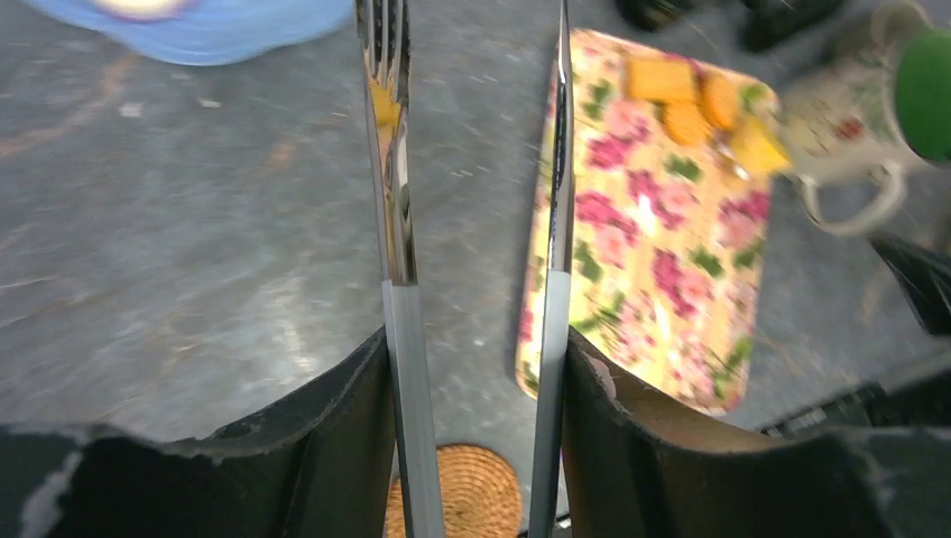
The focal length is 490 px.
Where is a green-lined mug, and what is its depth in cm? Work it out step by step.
Location: (866, 111)
Edges: (826, 66), (920, 169)
Span in pixels = sqrt((920 - 826)**2 + (169 - 66)**2) = 139 px
Actual span ~ 11.0 cm
Depth = focal length * actual span / span in pixels = 490 * 11.0 / 139 = 38.8 cm
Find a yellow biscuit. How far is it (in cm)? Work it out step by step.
Location: (684, 123)
Edges: (672, 103), (697, 144)
Span in pixels = sqrt((697 - 672)**2 + (144 - 103)**2) = 48 px
Actual span ~ 4.1 cm
Depth = focal length * actual span / span in pixels = 490 * 4.1 / 48 = 41.9 cm
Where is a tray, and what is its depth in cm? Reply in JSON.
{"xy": [672, 215], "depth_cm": 41.7}
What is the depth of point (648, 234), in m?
0.411
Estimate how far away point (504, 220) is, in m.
0.384
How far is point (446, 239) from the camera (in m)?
0.373
